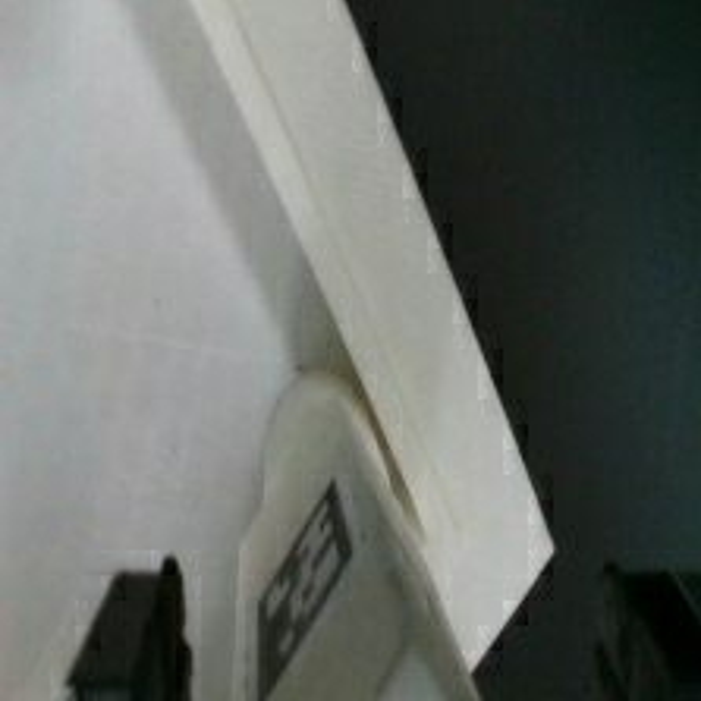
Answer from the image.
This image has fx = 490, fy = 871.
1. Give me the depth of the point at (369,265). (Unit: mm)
Estimated at 118 millimetres.
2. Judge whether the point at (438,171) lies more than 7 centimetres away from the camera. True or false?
true
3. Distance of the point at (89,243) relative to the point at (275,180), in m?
Around 0.06 metres, point to point.
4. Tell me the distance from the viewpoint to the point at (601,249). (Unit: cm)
16 centimetres or so.
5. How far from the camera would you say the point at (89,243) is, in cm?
Maybe 13 centimetres.
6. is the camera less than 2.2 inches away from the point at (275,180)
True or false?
false
